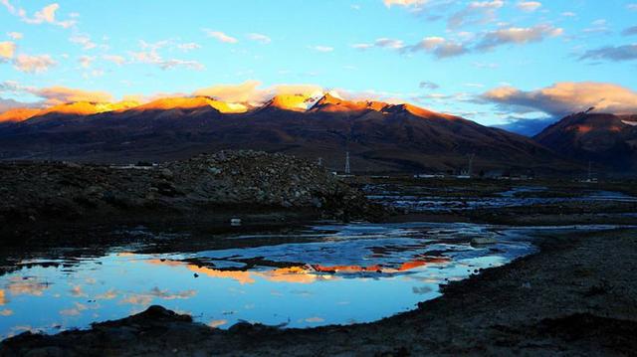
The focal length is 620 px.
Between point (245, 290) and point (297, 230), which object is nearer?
point (245, 290)

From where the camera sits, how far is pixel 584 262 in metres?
20.1

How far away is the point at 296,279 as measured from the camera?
672 inches

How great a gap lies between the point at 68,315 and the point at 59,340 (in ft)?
6.83

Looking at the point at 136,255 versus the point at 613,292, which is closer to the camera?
the point at 613,292

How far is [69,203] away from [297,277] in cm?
1823

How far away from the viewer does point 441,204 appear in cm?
6259

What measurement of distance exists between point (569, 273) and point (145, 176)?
2921 centimetres

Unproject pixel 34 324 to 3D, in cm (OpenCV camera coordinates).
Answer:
(-535, 276, 1159)

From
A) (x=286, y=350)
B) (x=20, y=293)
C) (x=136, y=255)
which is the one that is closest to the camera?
(x=286, y=350)

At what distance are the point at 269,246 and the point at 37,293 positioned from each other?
11.5 metres

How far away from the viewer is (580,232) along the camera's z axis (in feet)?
111

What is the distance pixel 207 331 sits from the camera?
11.3 meters

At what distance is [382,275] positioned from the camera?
18000mm

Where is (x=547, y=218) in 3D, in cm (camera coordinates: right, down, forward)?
(1699, 295, 4556)

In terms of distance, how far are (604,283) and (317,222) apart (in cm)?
2306

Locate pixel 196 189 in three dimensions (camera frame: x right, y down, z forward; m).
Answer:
(-7.87, 0.71, 39.69)

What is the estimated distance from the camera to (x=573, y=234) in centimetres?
3253

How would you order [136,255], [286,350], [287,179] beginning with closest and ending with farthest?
[286,350] → [136,255] → [287,179]

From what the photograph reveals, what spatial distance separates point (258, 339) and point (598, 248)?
60.1ft

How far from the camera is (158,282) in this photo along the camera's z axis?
16.2 metres

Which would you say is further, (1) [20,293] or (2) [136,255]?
(2) [136,255]

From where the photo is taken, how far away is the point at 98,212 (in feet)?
104
